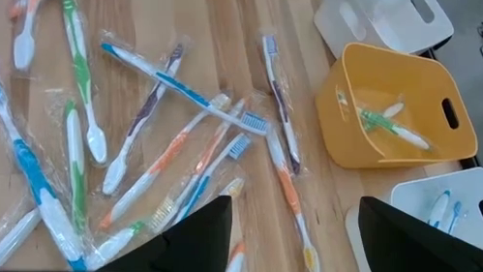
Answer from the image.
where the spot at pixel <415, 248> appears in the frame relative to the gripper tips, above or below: Below
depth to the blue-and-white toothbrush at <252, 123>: 12.8 inches
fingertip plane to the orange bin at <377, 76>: 13.9 inches
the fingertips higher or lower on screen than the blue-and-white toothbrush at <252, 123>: Lower
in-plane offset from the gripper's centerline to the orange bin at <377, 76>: Right 5.6 inches / up 0.2 inches
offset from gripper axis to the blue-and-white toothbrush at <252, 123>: Left 1.0 inches / down 1.1 inches
